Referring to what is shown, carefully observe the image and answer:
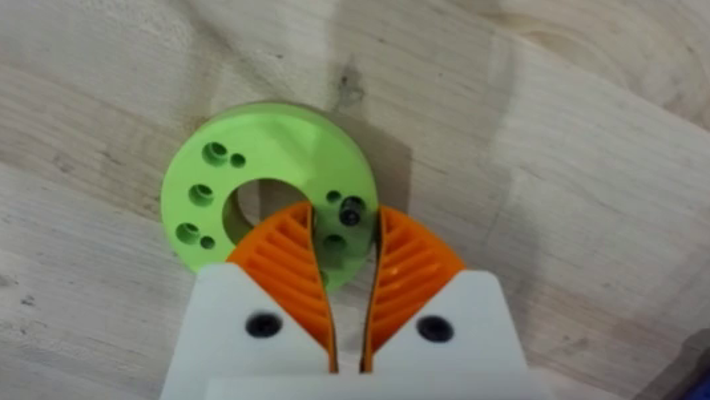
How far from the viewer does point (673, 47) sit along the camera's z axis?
0.188 meters

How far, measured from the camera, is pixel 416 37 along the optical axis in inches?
7.22

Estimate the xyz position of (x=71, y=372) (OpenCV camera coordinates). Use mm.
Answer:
(-155, 94, 260)

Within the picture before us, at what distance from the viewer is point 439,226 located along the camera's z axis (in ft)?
0.731

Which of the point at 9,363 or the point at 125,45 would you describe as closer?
the point at 125,45

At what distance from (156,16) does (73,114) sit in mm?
56

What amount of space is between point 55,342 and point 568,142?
0.881ft

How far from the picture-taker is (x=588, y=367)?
0.267m

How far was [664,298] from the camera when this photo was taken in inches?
9.69

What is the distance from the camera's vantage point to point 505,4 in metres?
0.179

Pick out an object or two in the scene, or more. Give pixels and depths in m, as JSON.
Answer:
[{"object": "lime-green holed disc", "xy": [224, 188], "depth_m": 0.183}]

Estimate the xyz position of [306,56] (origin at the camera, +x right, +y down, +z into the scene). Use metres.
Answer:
(-0.019, -0.055, 0.185)

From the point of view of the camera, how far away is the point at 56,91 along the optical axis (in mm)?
188

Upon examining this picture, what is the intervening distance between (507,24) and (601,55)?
40 mm

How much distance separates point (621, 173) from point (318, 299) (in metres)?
0.146

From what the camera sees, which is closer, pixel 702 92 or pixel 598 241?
pixel 702 92

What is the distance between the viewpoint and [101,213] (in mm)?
215

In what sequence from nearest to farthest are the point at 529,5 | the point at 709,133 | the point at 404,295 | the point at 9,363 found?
1. the point at 404,295
2. the point at 529,5
3. the point at 709,133
4. the point at 9,363
